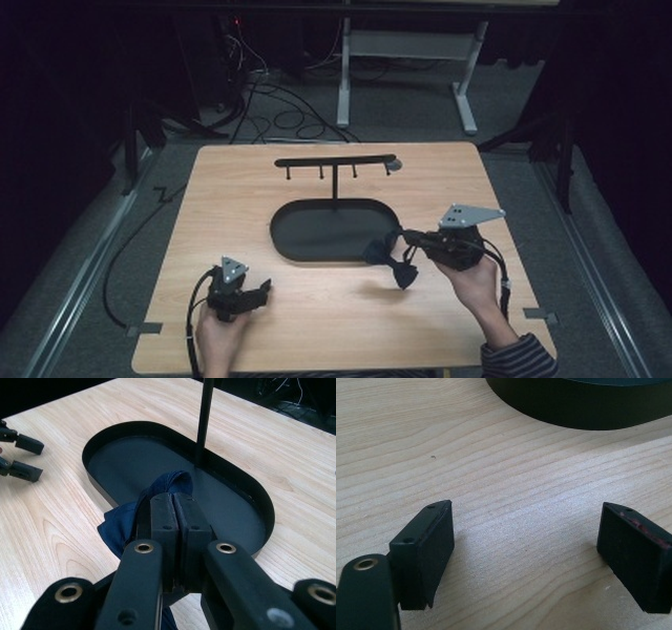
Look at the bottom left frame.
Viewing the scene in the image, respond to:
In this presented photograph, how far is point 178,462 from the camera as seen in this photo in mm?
358

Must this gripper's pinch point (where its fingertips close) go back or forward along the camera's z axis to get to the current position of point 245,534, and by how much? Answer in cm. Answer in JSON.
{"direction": "forward", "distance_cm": 16.3}

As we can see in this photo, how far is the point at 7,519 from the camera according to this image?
11.38 inches

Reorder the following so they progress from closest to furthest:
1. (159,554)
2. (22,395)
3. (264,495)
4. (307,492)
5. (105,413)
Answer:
(159,554) < (264,495) < (307,492) < (105,413) < (22,395)

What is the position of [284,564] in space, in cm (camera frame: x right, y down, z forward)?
(12.5, 6.5, 25.3)

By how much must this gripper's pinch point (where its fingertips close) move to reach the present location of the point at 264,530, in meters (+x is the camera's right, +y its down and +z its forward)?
(0.112, 0.023, 0.165)

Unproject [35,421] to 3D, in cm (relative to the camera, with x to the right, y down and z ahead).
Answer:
(-27.5, -17.1, 45.1)

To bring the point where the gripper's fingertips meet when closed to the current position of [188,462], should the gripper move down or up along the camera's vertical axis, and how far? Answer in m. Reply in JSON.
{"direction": "up", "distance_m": 0.073}

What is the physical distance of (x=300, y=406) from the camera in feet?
5.563

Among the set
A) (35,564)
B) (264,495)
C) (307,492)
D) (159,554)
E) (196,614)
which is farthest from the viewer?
(307,492)

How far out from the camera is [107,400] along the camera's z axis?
19.86 inches

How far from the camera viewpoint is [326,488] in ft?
1.073

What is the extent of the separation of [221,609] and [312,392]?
188.5 centimetres

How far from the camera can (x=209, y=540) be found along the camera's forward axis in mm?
81

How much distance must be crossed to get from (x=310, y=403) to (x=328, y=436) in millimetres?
1531

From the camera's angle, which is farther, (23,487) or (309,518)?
(23,487)

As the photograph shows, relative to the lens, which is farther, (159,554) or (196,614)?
(196,614)

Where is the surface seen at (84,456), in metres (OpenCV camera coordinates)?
(-0.127, -0.073, 0.338)

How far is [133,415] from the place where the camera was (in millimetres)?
460

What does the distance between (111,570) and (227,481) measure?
0.197 meters

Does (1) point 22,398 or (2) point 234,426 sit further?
(1) point 22,398

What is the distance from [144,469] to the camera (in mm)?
349

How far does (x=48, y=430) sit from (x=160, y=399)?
9.60 inches

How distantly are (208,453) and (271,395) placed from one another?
1599 mm

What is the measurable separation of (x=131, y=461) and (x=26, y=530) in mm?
180

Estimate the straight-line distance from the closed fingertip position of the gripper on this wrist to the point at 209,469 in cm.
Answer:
24.4

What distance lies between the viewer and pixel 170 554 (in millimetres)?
81
